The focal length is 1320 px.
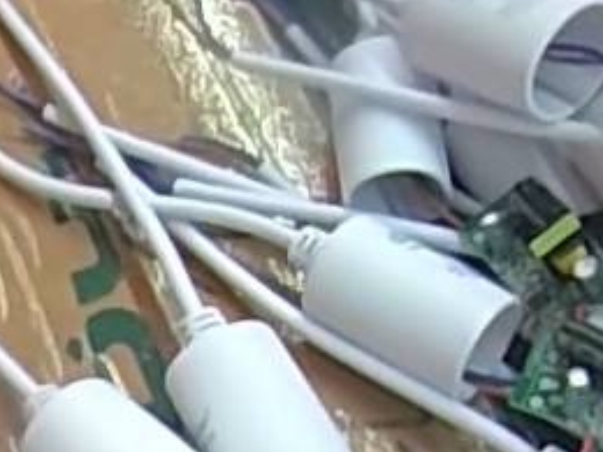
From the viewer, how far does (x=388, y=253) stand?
304 mm

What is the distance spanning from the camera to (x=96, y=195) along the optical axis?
33.4 centimetres

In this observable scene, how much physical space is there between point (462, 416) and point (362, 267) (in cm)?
4.0

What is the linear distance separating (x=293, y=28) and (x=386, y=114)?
60 millimetres

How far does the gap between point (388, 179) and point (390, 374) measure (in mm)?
49

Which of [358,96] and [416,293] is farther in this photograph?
[358,96]

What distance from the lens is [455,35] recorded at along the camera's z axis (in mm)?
307

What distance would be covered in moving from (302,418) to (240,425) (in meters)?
0.014

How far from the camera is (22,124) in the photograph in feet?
1.166

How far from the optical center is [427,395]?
299 mm

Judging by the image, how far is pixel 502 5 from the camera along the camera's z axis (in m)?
0.303

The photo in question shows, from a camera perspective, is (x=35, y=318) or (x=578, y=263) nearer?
(x=578, y=263)

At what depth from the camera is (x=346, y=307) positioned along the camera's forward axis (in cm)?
30.7

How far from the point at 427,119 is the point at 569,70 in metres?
0.036

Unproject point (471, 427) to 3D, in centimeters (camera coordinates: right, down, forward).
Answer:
(3.7, 4.4, 29.4)

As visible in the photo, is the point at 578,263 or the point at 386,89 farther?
the point at 386,89

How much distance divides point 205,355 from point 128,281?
0.146ft

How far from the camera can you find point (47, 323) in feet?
1.056

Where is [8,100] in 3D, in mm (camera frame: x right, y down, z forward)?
(-81, -35, 358)

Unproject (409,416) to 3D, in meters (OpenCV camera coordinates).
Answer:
(0.025, 0.044, 0.310)

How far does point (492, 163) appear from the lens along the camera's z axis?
0.339 meters
